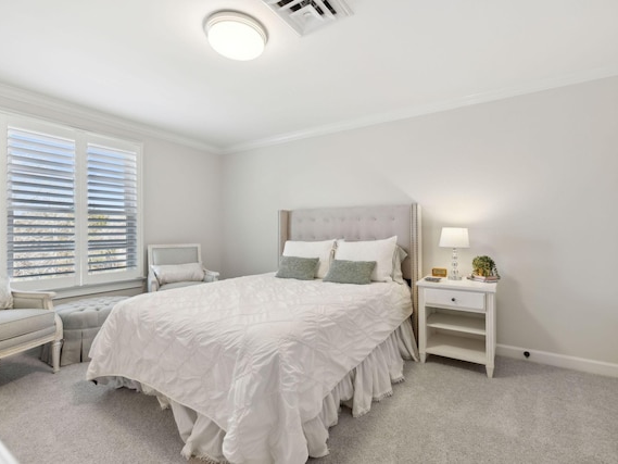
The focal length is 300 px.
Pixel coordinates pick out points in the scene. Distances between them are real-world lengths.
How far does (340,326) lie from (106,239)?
10.2ft

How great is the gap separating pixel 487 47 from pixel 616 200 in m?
1.59

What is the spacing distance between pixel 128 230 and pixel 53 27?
7.45 ft

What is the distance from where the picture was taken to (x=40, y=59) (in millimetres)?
2416

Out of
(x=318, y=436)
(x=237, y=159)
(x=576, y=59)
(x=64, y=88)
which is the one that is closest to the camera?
(x=318, y=436)

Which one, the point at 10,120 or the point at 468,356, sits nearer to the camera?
the point at 468,356

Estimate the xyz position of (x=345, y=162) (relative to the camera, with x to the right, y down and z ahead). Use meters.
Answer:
(0.46, -0.85, 3.67)

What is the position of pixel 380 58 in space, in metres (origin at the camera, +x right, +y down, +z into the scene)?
(0.56, -1.34, 2.29)

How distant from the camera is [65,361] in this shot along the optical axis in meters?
2.71

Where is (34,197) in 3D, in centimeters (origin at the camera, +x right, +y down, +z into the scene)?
(-267, -34, 306)

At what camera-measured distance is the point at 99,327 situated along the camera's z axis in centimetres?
286

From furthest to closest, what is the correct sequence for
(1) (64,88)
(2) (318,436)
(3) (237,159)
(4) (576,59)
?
(3) (237,159)
(1) (64,88)
(4) (576,59)
(2) (318,436)

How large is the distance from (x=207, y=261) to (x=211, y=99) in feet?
8.22

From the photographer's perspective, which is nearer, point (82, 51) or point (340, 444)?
point (340, 444)

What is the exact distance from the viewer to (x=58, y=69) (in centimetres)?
256

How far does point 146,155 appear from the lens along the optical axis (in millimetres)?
3984

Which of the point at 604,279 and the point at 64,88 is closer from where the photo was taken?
the point at 604,279

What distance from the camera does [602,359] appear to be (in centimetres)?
232

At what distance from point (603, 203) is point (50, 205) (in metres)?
5.05

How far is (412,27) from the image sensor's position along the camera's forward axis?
76.4 inches

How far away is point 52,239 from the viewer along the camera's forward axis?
125 inches

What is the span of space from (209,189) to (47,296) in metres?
2.51

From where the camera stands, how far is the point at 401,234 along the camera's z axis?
3130 mm
